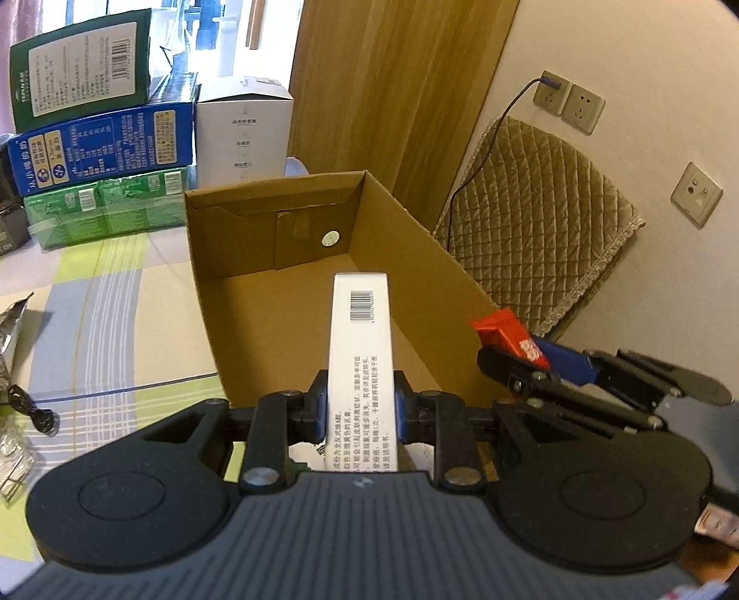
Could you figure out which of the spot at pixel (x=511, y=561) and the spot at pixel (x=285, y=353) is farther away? the spot at pixel (x=285, y=353)
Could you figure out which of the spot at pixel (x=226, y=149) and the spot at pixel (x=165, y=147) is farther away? the spot at pixel (x=226, y=149)
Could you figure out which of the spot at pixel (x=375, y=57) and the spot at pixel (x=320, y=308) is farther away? the spot at pixel (x=375, y=57)
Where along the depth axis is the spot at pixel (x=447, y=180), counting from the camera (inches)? 35.4 inches
